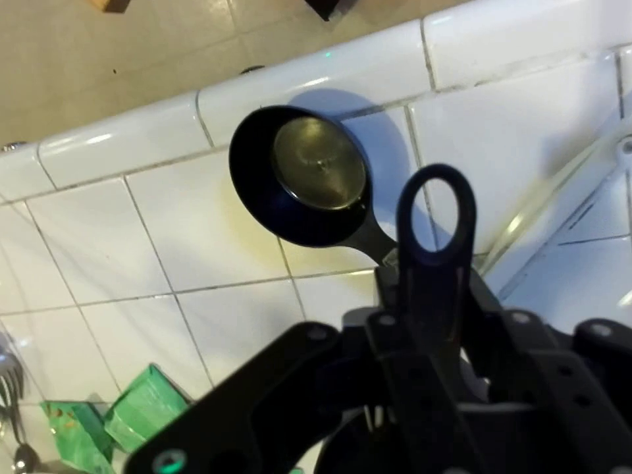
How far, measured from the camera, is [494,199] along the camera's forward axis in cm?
28.5

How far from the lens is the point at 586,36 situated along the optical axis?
0.783 ft

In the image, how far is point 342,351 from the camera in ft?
0.399

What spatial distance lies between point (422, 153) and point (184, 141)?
0.166 m

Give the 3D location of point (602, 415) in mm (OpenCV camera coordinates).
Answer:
(50, 31, 82)

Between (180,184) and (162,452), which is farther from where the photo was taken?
(180,184)

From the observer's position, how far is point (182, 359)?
0.432m

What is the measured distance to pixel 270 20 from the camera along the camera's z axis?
1228mm

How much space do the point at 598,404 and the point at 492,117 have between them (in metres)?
0.214

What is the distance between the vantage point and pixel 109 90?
146.6 centimetres

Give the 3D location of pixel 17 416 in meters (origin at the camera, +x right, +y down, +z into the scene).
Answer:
(-0.337, 0.203, 0.563)

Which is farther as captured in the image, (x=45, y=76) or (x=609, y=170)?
(x=45, y=76)

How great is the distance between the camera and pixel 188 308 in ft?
1.328

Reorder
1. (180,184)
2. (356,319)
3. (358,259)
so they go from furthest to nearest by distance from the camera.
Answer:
(180,184)
(358,259)
(356,319)

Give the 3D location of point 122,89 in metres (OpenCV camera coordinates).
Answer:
(-0.566, -0.433, 1.450)

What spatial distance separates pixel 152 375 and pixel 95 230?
14.1 centimetres

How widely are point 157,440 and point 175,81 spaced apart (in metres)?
1.428

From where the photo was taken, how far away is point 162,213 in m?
0.376

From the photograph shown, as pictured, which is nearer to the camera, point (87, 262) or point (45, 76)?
point (87, 262)

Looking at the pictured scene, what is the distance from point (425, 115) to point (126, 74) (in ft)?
4.457

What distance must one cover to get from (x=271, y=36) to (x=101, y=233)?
3.218ft

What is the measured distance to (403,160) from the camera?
29.6 cm

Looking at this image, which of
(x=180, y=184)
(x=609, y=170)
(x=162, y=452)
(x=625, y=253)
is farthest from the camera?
(x=180, y=184)
